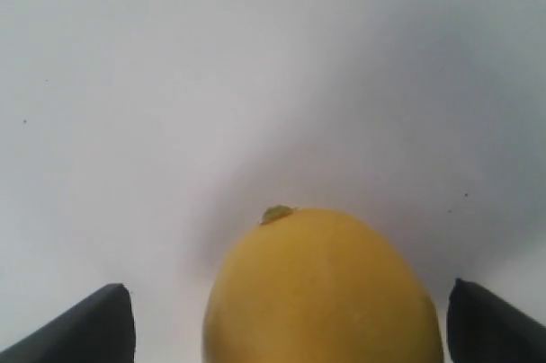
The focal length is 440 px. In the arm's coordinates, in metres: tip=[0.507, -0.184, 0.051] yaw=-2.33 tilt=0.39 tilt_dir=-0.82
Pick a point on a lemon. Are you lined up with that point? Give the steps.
Lemon: pixel (324, 314)
Going straight down, the gripper lands at: (292, 313)
Offset right in the picture ≈ 0.005 m
Offset up in the picture ≈ 0.008 m
Picture right, in the arm's axes = (cos(yaw), sin(yaw)) = (cos(-2.33), sin(-2.33)) = (-0.688, -0.725)
Picture up, in the arm's axes = (-sin(yaw), cos(yaw)) = (0.725, -0.688)
Move = offset right * picture right + offset up * picture up = 0.005 * (-0.688, -0.725) + 0.008 * (0.725, -0.688) = (0.002, -0.009) m
Goal = tip + move = (0.507, -0.184) + (0.002, -0.009) = (0.509, -0.193) m
Length of the move = sqrt(0.002^2 + (-0.009)^2) = 0.009 m
Lined up (within 0.02 m)? 0.009 < 0.02, so yes
